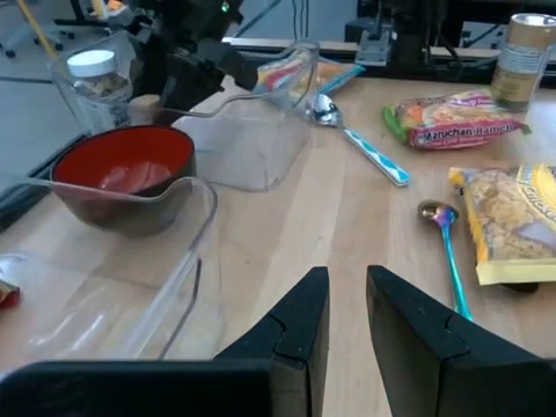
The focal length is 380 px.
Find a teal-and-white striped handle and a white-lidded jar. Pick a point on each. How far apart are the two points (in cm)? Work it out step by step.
Teal-and-white striped handle: at (392, 169), depth ≈ 38.8 cm
White-lidded jar: at (103, 88), depth ≈ 37.4 cm
Gap across the image ≈ 30.3 cm
Depth gap = 38.8 - 37.4 = 1.4 cm
Straight-line distance = √(gap across the image² + depth gap²) = √(30.3² + 1.4²) = 30.3 cm
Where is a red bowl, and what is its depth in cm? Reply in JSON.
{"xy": [129, 161], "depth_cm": 34.9}
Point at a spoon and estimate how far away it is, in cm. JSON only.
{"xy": [324, 110], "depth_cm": 48.2}
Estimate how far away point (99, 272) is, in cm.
30.0
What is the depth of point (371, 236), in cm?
32.7
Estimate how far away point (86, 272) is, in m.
0.300
